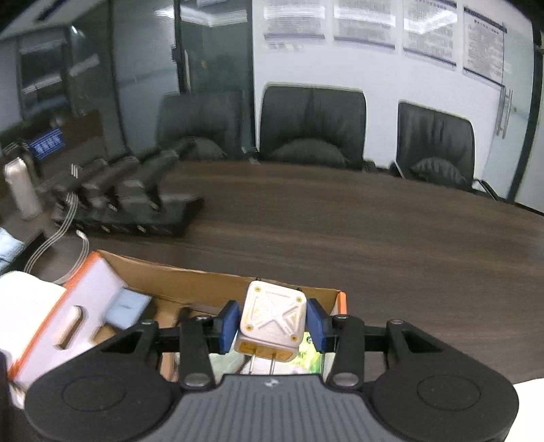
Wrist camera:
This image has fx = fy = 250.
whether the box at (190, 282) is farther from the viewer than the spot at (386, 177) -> Nope.
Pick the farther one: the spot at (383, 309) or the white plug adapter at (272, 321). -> The spot at (383, 309) sits farther back.
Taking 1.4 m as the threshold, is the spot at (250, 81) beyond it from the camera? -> Yep.
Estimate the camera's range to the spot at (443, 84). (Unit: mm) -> Estimated at 1681 mm.
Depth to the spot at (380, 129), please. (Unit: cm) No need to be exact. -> I'd say 221 cm.
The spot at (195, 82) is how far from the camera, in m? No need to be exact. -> It's about 2.35 m away.
